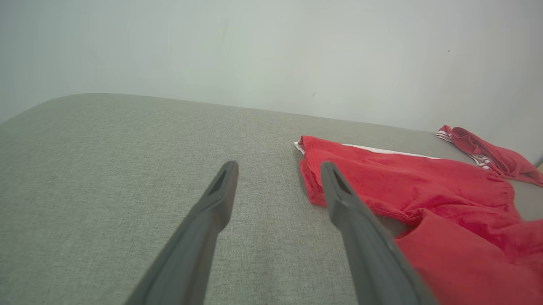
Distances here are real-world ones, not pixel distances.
The spot at <48, 64> lies at a distance from the spot at <426, 181> of about 854 mm.
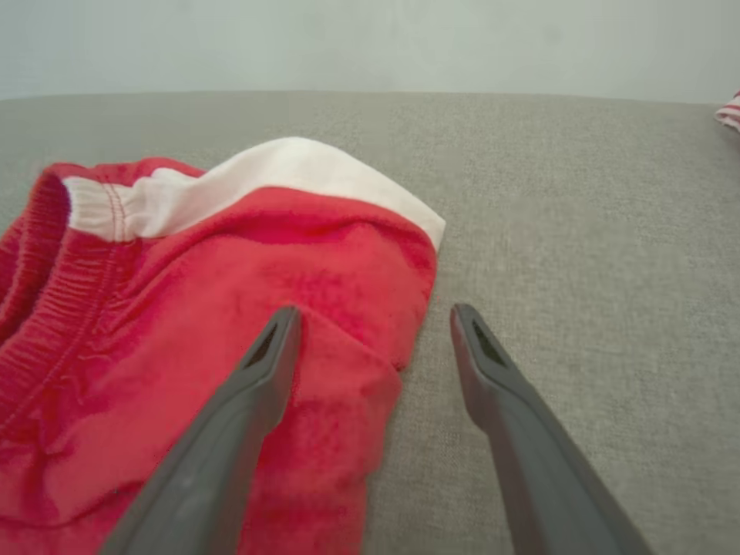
The spot at <388, 384> lies at a distance from the spot at <512, 223> of about 117 mm.
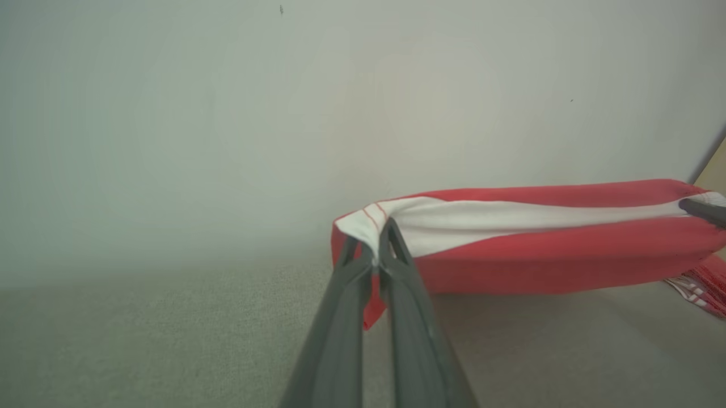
The spot at <216, 26> lies at a distance from the spot at <643, 364> of about 569 mm.
